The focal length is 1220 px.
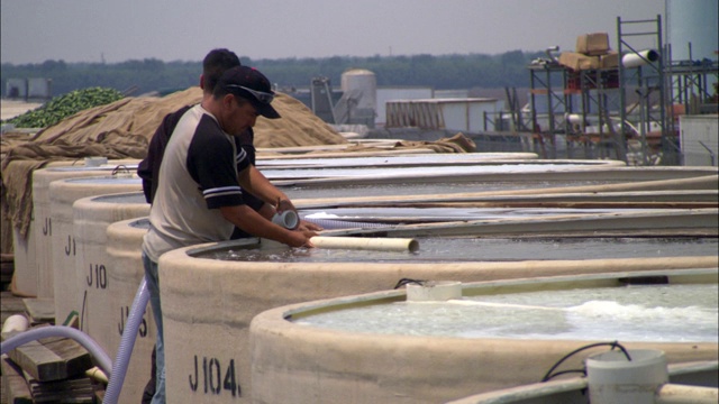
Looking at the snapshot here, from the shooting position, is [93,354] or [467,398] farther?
[93,354]

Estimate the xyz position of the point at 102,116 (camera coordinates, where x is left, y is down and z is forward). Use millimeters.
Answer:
(3670, -1229, 17500)

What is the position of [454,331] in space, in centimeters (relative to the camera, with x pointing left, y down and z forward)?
(-28, 38, 356)

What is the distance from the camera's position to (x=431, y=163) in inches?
458

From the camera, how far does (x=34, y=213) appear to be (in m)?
11.7

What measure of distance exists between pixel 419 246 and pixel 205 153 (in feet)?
3.42

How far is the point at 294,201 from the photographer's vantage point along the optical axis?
7711mm

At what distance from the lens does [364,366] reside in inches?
135

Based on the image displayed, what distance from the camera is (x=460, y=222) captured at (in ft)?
19.7

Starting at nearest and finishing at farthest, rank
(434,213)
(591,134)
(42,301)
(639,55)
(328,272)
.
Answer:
(328,272)
(434,213)
(42,301)
(639,55)
(591,134)

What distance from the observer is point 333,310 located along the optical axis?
4.05 meters

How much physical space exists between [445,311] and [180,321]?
153 centimetres

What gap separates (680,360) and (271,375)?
1.30m

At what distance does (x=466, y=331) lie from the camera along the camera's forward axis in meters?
3.55

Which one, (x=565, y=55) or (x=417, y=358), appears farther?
(x=565, y=55)

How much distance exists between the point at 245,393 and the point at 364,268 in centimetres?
74

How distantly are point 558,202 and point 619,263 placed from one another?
2.79 m

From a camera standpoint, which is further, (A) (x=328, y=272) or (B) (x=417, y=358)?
(A) (x=328, y=272)

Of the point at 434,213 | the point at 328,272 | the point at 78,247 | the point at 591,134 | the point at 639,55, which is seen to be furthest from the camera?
the point at 591,134

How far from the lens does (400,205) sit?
7.48 metres

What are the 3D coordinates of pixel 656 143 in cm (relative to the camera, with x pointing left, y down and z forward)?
(-822, -163, 3384)

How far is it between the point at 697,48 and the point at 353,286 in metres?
33.2

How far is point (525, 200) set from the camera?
24.3ft
